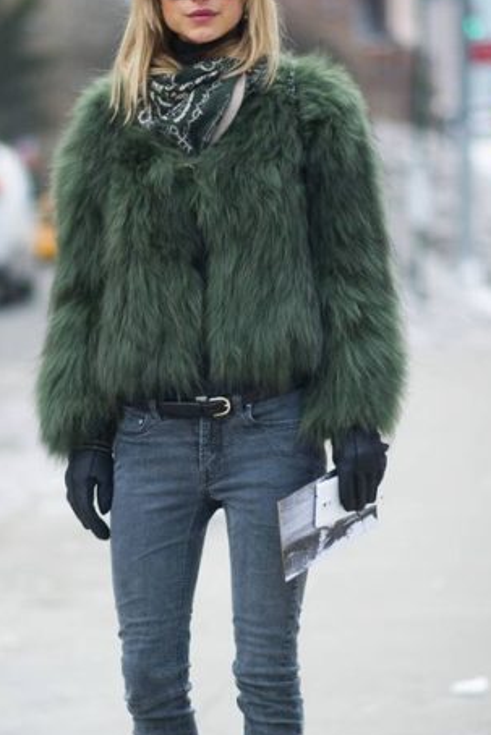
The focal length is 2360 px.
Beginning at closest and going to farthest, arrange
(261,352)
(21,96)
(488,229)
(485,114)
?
(261,352) < (488,229) < (485,114) < (21,96)

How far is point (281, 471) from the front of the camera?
14.0ft

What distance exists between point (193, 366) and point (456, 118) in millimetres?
23630

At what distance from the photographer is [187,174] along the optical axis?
430 cm

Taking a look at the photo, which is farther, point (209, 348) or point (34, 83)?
point (34, 83)

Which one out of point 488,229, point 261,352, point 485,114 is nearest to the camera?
point 261,352

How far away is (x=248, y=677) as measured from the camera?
14.0 ft

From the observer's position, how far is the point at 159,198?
4.28 m

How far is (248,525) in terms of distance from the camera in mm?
4247

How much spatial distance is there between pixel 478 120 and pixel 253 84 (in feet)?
113

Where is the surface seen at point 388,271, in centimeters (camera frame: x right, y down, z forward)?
(27, -18, 440)

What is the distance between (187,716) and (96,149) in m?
1.06

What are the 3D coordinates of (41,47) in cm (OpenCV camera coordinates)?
(-663, -1038, 7679)

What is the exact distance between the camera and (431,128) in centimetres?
3403

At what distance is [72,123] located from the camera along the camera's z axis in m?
4.47

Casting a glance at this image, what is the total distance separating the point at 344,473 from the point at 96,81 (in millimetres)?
904

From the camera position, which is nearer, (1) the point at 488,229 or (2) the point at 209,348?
(2) the point at 209,348

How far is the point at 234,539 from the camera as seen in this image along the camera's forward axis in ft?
14.0

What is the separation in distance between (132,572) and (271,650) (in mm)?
289

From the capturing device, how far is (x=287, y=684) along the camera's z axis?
4282 mm

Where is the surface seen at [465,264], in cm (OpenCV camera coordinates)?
(248, -116, 2658)

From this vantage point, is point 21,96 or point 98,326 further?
point 21,96

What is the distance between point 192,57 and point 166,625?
106 cm
